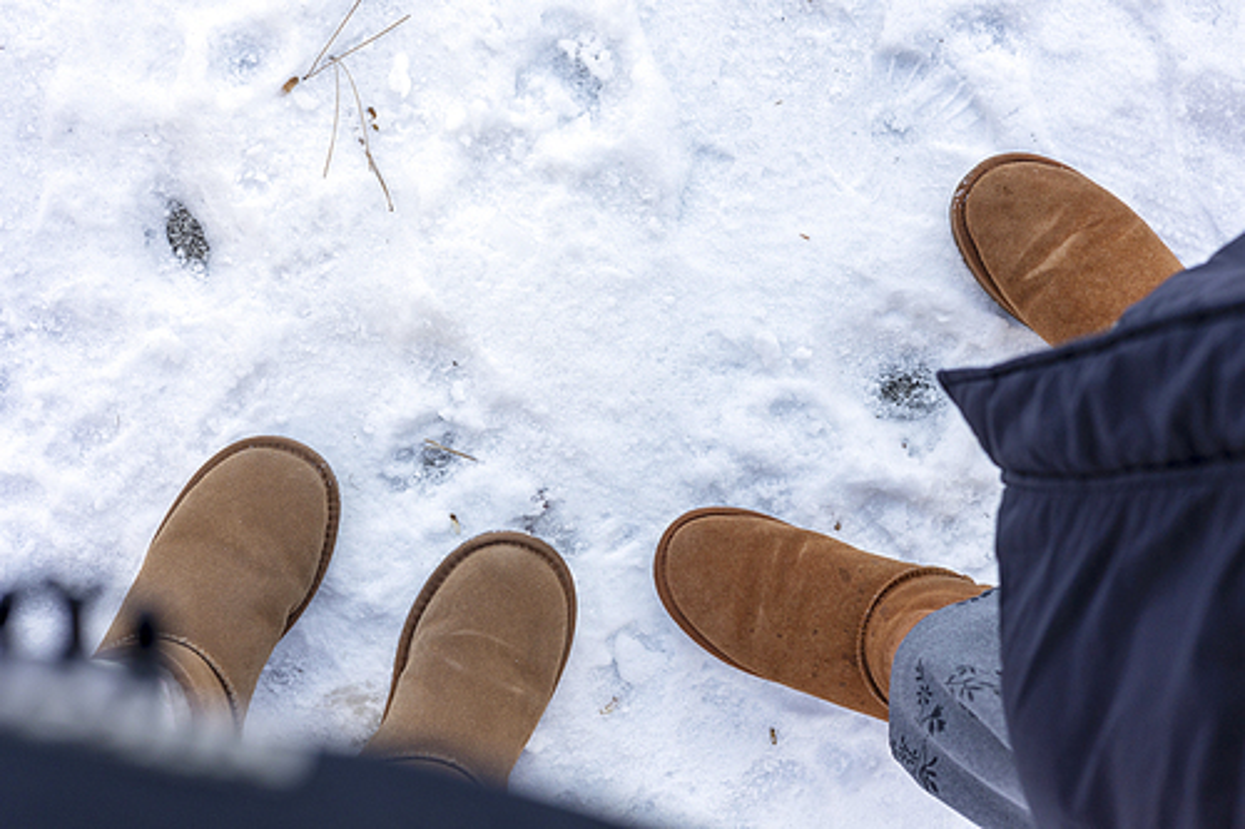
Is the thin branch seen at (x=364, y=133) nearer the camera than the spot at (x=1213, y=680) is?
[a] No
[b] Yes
[a]
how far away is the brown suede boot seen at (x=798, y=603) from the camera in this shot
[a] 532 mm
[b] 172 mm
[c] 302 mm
[a]
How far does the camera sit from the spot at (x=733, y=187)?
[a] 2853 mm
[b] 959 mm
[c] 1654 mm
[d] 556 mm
[d]
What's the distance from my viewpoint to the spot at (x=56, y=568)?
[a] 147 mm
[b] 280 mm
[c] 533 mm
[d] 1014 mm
[c]
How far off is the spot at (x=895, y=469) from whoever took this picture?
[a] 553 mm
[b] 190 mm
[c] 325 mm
[a]
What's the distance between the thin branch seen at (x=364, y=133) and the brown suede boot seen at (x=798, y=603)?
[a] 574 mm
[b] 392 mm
[b]
